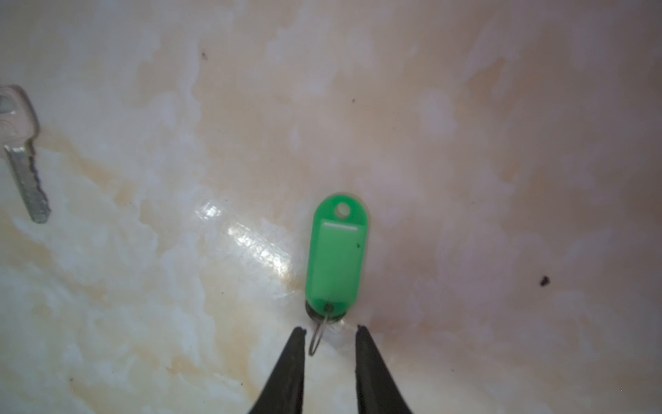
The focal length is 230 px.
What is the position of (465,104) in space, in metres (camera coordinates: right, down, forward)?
(0.049, -0.035, 0.084)

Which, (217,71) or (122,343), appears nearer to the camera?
(217,71)

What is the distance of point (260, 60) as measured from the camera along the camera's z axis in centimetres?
8.6

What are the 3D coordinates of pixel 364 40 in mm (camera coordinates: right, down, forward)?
(13, -55, 82)

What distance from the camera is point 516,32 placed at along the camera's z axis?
0.078m

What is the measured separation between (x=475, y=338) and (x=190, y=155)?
0.141m

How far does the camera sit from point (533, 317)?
97 mm

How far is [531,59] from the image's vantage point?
0.079m

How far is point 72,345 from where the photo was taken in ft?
0.390

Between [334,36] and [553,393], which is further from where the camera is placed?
[553,393]

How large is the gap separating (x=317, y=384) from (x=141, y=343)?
0.294ft

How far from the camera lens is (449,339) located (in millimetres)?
102

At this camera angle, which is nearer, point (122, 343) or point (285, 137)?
point (285, 137)

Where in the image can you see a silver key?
(25, 154)

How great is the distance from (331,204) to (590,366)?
12.9 centimetres

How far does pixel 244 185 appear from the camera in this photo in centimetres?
9.6

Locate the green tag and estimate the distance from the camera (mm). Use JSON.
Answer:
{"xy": [336, 254], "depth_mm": 95}

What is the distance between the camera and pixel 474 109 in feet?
0.274

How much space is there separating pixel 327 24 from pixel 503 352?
0.144 metres
